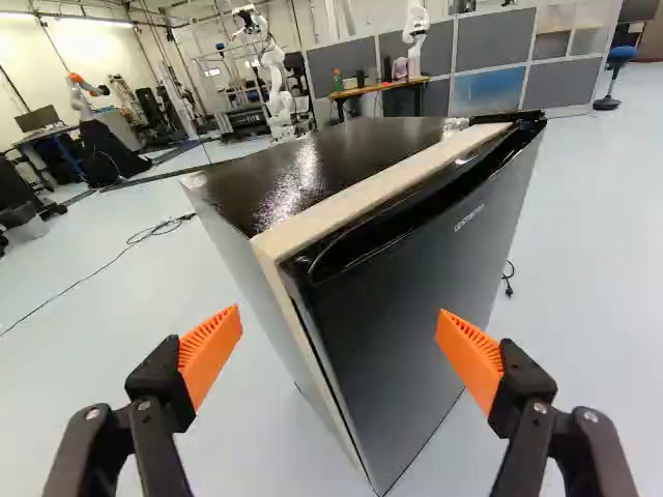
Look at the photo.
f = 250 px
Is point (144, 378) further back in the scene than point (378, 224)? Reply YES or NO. NO
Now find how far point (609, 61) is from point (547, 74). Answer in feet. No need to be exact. 3
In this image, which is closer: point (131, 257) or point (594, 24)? point (131, 257)
